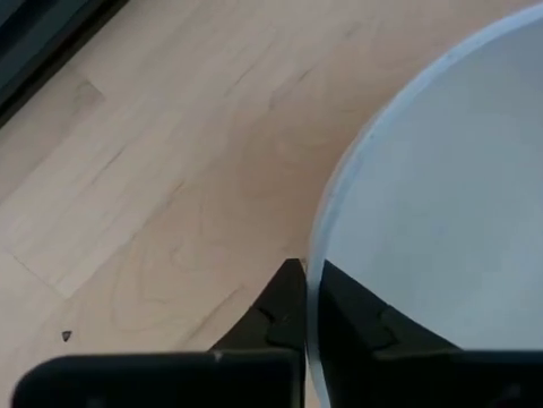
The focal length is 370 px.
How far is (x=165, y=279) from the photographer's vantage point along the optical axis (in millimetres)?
151

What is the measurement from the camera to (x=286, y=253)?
0.503 ft

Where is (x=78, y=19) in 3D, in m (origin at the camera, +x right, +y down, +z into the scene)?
(-0.065, -0.062, 0.122)

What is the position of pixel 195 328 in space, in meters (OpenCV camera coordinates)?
(-0.033, 0.053, 0.156)

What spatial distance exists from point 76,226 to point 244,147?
0.073m

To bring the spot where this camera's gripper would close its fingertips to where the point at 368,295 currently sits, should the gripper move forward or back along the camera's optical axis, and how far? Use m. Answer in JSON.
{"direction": "back", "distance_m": 0.030}

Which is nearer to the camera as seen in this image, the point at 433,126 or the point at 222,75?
the point at 433,126

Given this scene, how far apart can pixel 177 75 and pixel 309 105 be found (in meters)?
0.051

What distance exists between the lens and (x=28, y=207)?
0.140 meters

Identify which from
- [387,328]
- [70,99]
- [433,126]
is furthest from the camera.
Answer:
[70,99]

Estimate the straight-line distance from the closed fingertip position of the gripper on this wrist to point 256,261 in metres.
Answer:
0.046

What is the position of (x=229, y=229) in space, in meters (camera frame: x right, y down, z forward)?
(-0.017, 0.010, 0.149)

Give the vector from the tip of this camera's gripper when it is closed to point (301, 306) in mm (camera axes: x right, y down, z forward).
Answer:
(-4, 1, -35)

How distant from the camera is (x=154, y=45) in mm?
133

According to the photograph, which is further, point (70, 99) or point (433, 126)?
point (70, 99)

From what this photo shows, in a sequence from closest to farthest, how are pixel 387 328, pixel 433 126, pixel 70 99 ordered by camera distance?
pixel 387 328 < pixel 433 126 < pixel 70 99

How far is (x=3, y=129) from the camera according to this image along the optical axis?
0.133 m

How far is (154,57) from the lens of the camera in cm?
13.3

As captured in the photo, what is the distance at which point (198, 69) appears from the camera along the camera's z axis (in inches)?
5.34

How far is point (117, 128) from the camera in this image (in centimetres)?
13.7

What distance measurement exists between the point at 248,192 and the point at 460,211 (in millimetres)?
77

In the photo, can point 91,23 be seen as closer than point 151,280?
Yes

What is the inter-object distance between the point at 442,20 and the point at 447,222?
78 mm

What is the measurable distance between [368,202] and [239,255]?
6.1 cm

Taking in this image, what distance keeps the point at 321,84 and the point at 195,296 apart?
10.0cm

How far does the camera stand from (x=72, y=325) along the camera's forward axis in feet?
0.495

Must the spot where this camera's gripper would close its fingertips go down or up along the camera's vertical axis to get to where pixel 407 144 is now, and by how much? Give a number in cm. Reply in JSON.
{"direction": "up", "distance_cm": 3.9}
